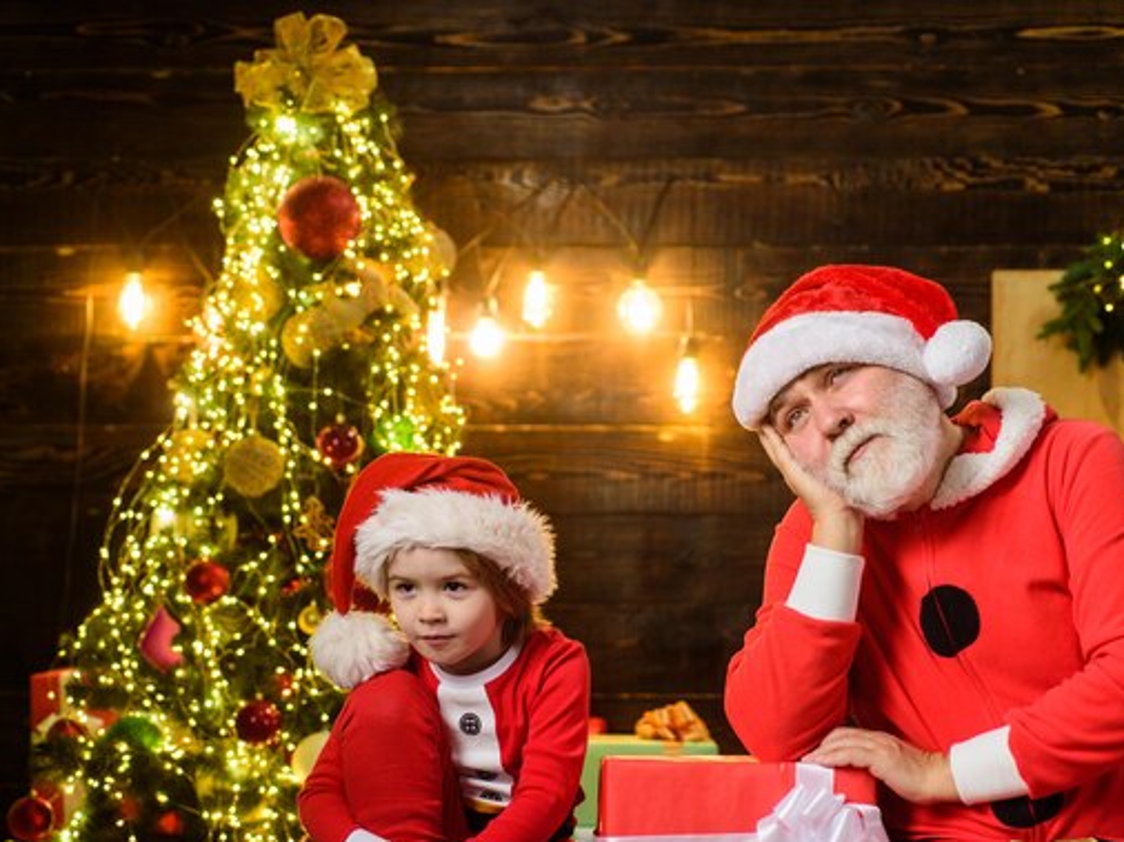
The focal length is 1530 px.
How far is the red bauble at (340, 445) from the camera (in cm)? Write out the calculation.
Opposite edges: (315, 445), (365, 445)
True size ≈ 11.6 cm
Size in pixels = 365 - 315 = 50 px
Distance = focal length * true size / size in pixels = 1530 * 11.6 / 50 = 355.0 cm
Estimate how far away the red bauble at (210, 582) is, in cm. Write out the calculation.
Opposite edges: (183, 582), (231, 582)
True size ≈ 11.0 cm
Size in pixels = 231 - 183 = 48 px
Distance = focal length * true size / size in pixels = 1530 * 11.0 / 48 = 350.6 cm
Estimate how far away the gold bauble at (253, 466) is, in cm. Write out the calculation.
Opposite edges: (221, 465), (285, 465)
True size ≈ 15.1 cm
Size in pixels = 285 - 221 = 64 px
Distance = focal length * true size / size in pixels = 1530 * 15.1 / 64 = 361.0 cm
